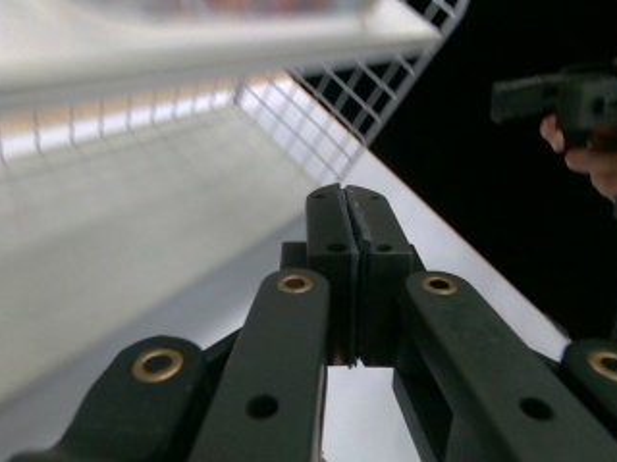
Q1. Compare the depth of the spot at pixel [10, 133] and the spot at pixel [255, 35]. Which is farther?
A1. the spot at pixel [10, 133]

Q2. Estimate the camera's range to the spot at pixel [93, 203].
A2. 31.1 cm

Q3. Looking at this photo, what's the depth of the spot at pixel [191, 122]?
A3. 42.2 cm

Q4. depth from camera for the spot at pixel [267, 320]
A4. 6.8 cm

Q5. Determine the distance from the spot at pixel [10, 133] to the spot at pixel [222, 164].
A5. 16.7 cm

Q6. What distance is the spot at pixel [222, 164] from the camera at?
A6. 40.2 cm

